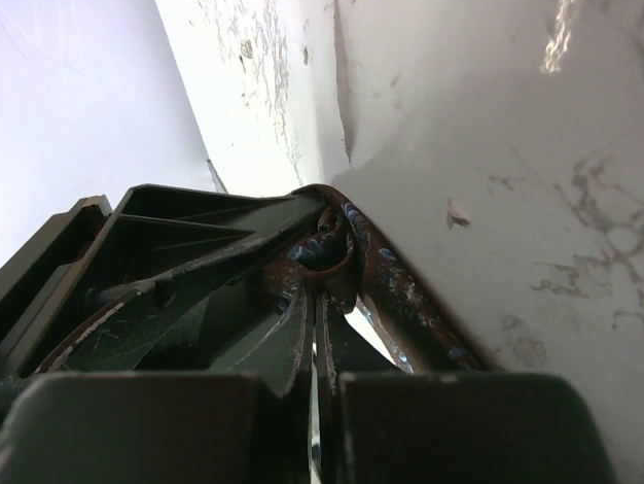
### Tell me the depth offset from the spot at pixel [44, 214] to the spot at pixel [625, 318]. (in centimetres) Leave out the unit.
-66.5

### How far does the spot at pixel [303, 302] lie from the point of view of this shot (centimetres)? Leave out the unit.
12.6

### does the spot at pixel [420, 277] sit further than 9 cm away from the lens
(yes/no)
yes

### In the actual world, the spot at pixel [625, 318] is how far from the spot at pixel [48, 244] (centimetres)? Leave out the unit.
15.4

